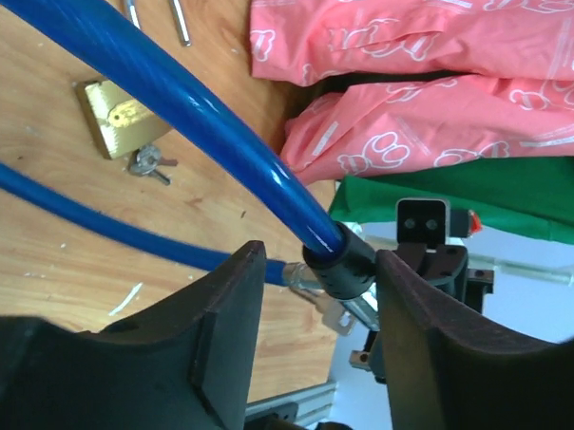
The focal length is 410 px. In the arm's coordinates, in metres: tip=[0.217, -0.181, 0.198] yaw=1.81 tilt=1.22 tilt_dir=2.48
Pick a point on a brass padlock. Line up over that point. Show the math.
Brass padlock: pixel (127, 126)
Where the gripper would land: (318, 257)
Error right in the picture: about 0.070 m, ignoring height (the point only appears left of the landing spot because of the viewpoint)
Error up in the picture: about 0.038 m
Picture right, in the arm's axes = (cos(yaw), sin(yaw)) = (cos(1.81), sin(1.81)) = (-0.237, 0.972)
Picture up, in the arm's axes = (-sin(yaw), cos(yaw)) = (-0.972, -0.237)
Move = error right * picture right + error up * picture up = 0.070 * (-0.237, 0.972) + 0.038 * (-0.972, -0.237) = (-0.054, 0.059) m
New position = tip + move = (0.217, -0.181) + (-0.054, 0.059) = (0.163, -0.122) m
Distance to move = sqrt((-0.054)^2 + 0.059^2) = 0.080 m
Lined up already (within 0.02 m)? 0.080 >= 0.02, so no
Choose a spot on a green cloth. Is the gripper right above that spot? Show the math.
Green cloth: pixel (569, 199)
Where the gripper would land: (318, 257)
Error right in the picture: about 0.279 m
Error up in the picture: about -0.024 m, ignoring height (the point only appears above the landing spot because of the viewpoint)
Picture right, in the arm's axes = (cos(yaw), sin(yaw)) = (cos(1.81), sin(1.81)) = (-0.237, 0.972)
Picture up, in the arm's axes = (-sin(yaw), cos(yaw)) = (-0.972, -0.237)
Move = error right * picture right + error up * picture up = 0.279 * (-0.237, 0.972) + (-0.024) * (-0.972, -0.237) = (-0.043, 0.277) m
New position = tip + move = (0.217, -0.181) + (-0.043, 0.277) = (0.174, 0.096) m
Distance to move = sqrt((-0.043)^2 + 0.277^2) = 0.280 m
Lined up (within 0.02 m)? 0.280 >= 0.02, so no
